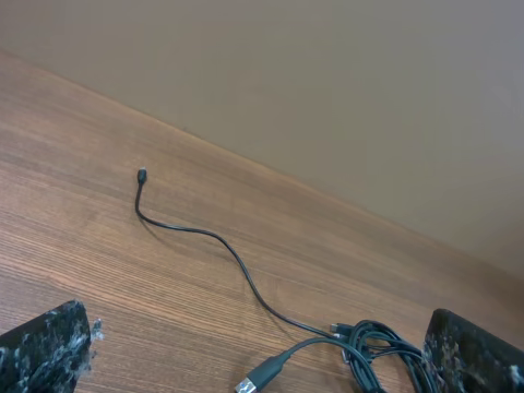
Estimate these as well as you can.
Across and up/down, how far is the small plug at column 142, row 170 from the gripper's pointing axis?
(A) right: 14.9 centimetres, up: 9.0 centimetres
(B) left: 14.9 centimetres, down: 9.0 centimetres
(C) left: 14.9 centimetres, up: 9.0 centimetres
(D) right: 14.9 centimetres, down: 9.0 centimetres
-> (B) left: 14.9 centimetres, down: 9.0 centimetres
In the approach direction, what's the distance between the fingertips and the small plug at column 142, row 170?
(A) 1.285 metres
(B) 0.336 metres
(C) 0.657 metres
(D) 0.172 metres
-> (B) 0.336 metres
